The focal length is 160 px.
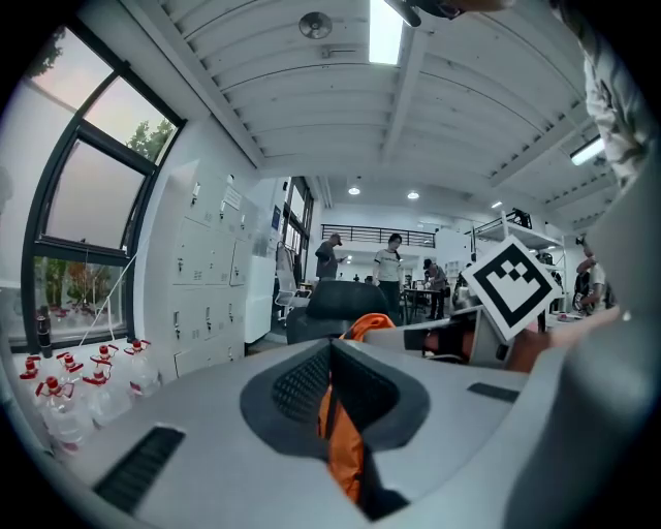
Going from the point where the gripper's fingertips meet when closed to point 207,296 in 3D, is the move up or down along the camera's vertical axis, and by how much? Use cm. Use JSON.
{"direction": "down", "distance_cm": 18.9}

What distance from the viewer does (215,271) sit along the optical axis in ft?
3.651

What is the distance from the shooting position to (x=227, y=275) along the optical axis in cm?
126.0

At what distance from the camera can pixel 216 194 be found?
1025 millimetres

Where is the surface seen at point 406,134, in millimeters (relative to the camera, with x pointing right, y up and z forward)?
(936, 1584, 1450)

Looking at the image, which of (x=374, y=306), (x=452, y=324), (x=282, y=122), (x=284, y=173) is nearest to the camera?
(x=452, y=324)

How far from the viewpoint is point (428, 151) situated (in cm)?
160.9

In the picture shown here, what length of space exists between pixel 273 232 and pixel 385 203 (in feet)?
12.578

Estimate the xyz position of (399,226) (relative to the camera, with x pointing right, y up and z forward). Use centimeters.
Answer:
(238.1, 130.8, 497.0)

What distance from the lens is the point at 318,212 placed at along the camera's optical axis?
204.06 inches

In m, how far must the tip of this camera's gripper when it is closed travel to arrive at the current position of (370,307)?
0.578

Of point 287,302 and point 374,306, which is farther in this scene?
point 287,302

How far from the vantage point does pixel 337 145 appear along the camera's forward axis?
1.797m

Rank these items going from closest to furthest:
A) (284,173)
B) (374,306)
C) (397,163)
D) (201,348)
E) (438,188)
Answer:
(374,306) < (201,348) < (397,163) < (284,173) < (438,188)

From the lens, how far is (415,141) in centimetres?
150.3

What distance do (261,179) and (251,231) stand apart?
4.217 feet

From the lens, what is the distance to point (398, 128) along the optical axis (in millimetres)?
1245

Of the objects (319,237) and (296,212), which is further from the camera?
(319,237)

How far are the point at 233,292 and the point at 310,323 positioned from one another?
1.092m

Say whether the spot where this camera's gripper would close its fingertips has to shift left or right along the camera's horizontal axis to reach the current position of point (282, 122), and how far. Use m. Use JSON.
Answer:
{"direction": "left", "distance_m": 0.571}

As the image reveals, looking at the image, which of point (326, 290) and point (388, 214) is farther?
point (388, 214)

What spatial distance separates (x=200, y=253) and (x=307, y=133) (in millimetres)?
1851

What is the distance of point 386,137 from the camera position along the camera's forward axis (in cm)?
148.9

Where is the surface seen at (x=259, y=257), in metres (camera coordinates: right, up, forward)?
(-0.807, 0.085, 1.723)

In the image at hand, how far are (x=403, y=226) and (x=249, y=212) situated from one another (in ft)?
16.062

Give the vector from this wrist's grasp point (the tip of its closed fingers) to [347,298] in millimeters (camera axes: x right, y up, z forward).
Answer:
(72, -91, 558)

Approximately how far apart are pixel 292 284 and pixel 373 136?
250.7 centimetres
